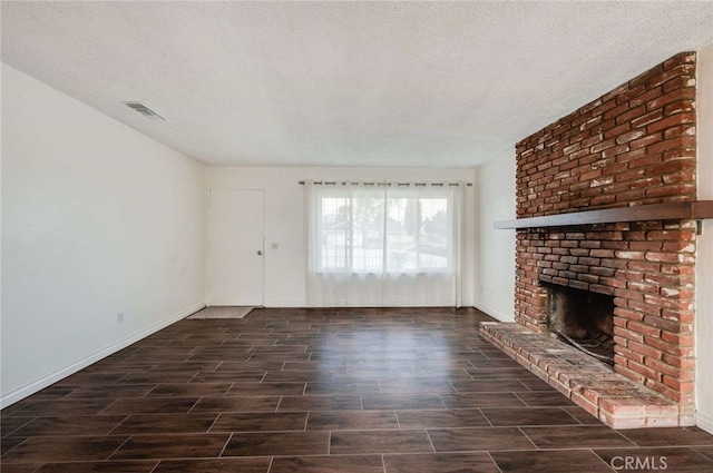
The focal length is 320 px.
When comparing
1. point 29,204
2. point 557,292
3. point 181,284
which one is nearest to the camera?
point 29,204

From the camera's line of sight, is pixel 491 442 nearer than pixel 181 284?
Yes

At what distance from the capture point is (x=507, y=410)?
7.18 feet

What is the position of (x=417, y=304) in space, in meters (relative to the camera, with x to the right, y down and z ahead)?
(0.99, 1.11, 5.28)

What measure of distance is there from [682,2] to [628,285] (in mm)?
1718

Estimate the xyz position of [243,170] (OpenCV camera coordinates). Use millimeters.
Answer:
(-1853, -1077, 5281)

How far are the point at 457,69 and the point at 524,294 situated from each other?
270cm

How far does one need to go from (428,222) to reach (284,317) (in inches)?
106

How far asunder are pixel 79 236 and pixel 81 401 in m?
1.34

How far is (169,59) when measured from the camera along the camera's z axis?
209cm

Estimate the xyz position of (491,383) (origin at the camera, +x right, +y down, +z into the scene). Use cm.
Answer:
(108, 117, 257)

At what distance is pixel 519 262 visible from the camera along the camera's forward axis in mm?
3865

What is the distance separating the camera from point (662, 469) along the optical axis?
165 centimetres

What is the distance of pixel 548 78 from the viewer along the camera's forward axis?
2.31m

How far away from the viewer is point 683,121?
2.01m

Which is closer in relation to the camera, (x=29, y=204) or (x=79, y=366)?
(x=29, y=204)

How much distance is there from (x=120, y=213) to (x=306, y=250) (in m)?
2.52

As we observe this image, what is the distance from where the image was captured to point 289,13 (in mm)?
1650

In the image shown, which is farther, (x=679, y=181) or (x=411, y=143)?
(x=411, y=143)

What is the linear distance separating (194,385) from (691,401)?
3.39m

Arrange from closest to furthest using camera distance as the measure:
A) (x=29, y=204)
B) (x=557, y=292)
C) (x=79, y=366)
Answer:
(x=29, y=204) → (x=79, y=366) → (x=557, y=292)

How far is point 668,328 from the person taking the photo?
2031 millimetres

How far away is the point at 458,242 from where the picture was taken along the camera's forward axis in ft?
17.2
